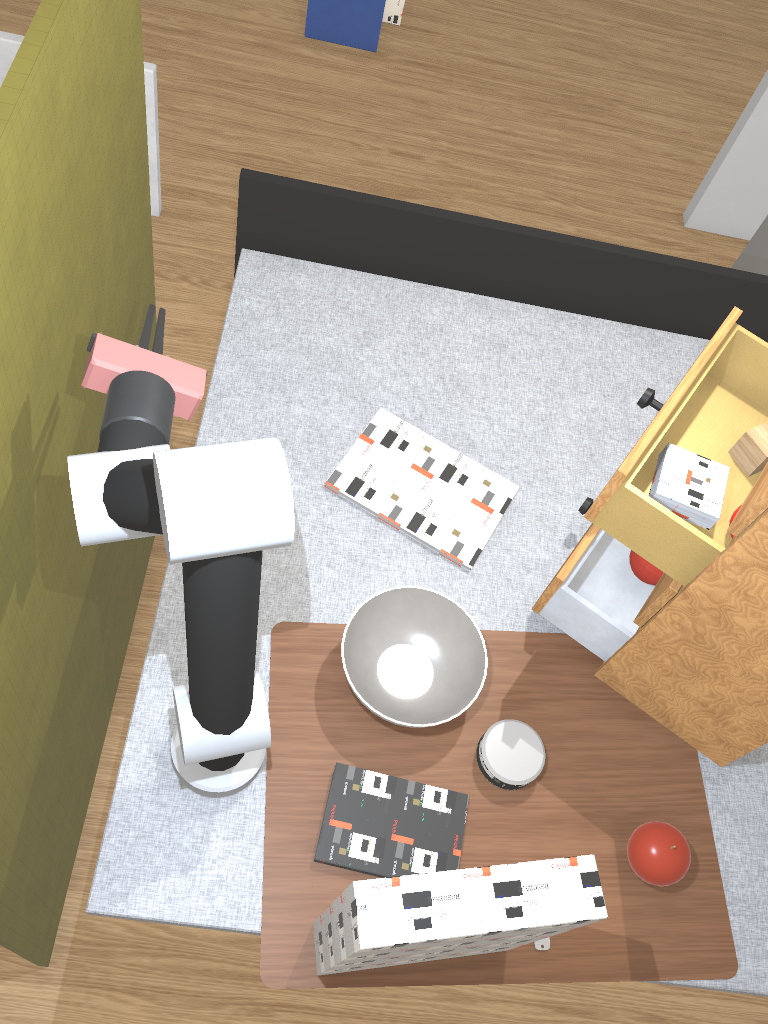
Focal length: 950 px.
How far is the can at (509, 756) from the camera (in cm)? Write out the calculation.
Physical size ~ 8.8 cm
Edges: (487, 779), (534, 731)
Apparent size = sqrt((534 - 487)**2 + (779 - 731)**2) = 67 px
Depth = focal length * physical size / apparent size = 950 * 8.8 / 67 = 124.8 cm
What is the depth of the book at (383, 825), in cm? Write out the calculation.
Physical size ~ 17.3 cm
Edges: (325, 812), (461, 844)
Apparent size = sqrt((461 - 325)**2 + (844 - 812)**2) = 140 px
Depth = focal length * physical size / apparent size = 950 * 17.3 / 140 = 117.4 cm
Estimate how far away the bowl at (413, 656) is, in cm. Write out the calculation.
Physical size ~ 18.9 cm
Edges: (345, 673), (483, 639)
Apparent size = sqrt((483 - 345)**2 + (673 - 639)**2) = 142 px
Depth = focal length * physical size / apparent size = 950 * 18.9 / 142 = 126.4 cm
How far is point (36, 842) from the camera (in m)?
1.52
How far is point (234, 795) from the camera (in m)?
1.16
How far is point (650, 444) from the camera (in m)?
1.09
